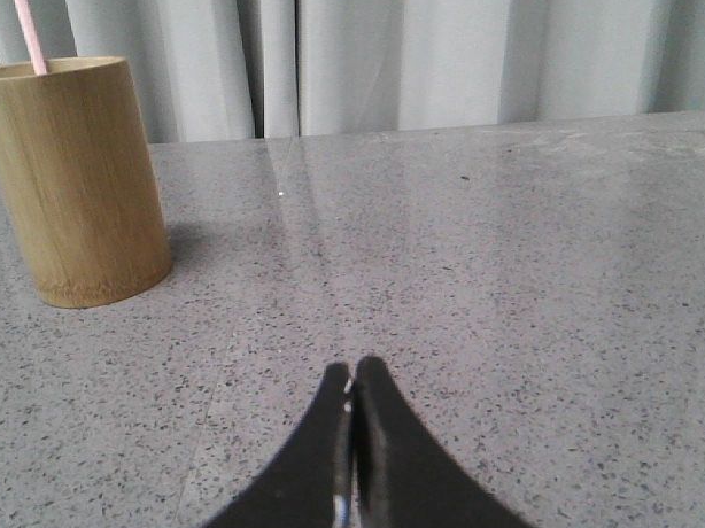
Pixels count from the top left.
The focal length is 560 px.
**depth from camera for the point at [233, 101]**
Around 25.5 in

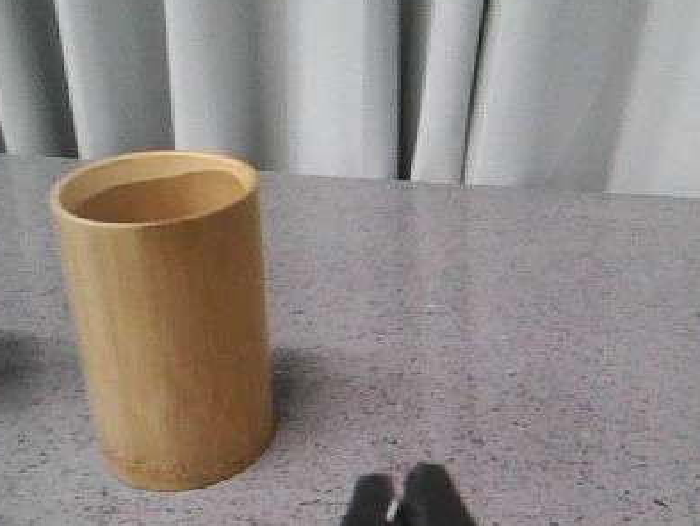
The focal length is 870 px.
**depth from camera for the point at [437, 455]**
Around 15.9 in

